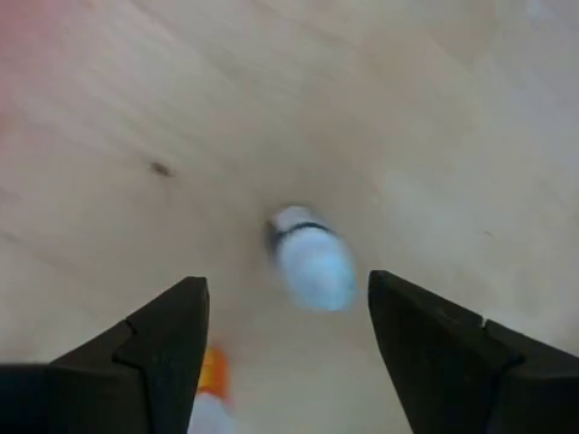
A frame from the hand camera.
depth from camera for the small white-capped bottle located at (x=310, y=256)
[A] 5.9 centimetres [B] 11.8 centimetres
B
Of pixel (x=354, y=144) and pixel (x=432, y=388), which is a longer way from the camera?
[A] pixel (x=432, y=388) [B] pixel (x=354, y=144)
B
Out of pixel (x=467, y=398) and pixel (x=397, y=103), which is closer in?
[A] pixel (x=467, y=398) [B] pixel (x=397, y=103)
A
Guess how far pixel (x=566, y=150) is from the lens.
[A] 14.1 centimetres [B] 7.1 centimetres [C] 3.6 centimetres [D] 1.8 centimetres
A
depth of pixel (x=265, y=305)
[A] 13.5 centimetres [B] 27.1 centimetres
A
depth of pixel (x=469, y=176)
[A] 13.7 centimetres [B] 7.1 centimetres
A
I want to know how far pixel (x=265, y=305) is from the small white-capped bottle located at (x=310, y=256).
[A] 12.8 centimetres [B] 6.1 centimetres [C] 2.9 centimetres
C
